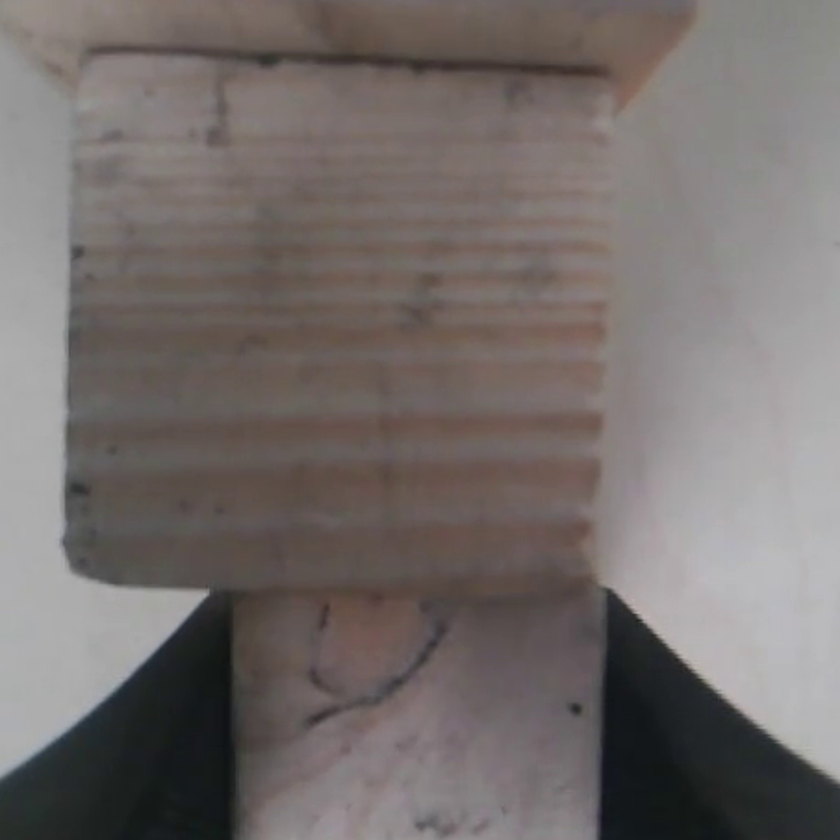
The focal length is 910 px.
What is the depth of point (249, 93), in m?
0.084
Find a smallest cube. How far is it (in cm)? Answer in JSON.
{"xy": [412, 733], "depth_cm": 9.6}
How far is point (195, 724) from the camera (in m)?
0.085
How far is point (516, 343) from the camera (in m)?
0.085
